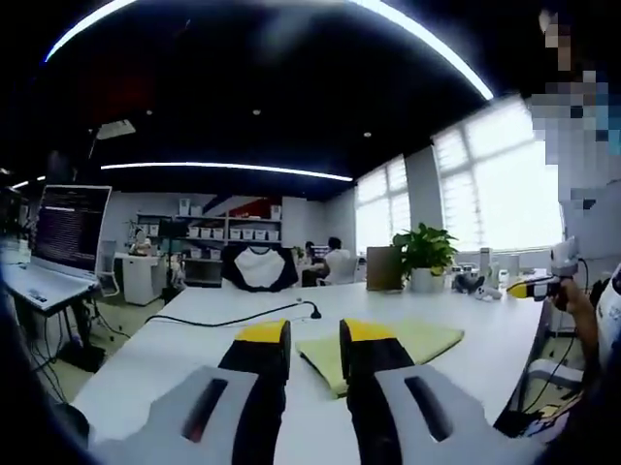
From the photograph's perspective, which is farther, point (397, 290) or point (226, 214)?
point (226, 214)

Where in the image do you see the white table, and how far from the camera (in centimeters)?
(194, 339), 36.7 centimeters

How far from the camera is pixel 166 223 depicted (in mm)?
3018

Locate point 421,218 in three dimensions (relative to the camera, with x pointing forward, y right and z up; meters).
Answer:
(2.819, 1.584, 0.177)

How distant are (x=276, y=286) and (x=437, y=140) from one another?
300.1cm

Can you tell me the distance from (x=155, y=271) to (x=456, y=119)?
17.574 feet

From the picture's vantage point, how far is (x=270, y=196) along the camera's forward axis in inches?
220.79

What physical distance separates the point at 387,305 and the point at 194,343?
2.275 feet

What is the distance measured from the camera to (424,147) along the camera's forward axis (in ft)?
8.896

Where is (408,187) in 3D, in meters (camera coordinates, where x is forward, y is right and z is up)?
(3.084, 1.512, 0.705)

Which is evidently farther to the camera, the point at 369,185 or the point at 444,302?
the point at 369,185

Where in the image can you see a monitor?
[71, 225]

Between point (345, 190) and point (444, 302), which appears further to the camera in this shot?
point (345, 190)

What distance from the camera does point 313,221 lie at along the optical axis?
577.1 centimetres

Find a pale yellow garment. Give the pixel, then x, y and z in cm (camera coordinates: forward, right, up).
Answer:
(425,341), at (37.0, 24.9, -25.7)

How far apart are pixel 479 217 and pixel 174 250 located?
15.712 ft

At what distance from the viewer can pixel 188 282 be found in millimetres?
4151

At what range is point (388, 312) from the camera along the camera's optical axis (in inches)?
25.77

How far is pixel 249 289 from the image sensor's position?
1.045 metres

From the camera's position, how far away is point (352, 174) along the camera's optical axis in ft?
14.401
